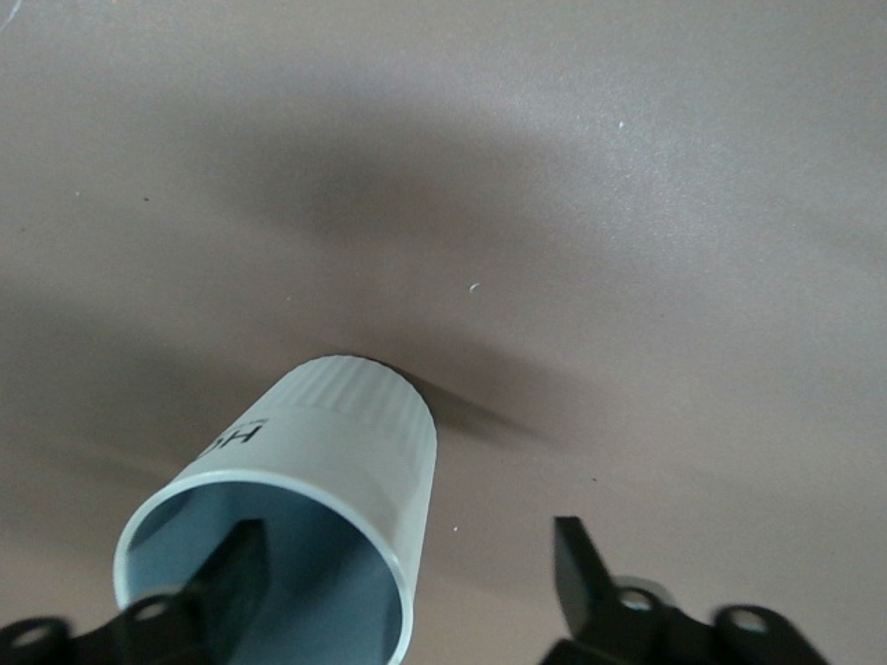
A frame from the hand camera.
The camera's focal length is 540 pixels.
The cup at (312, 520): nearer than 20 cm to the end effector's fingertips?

yes

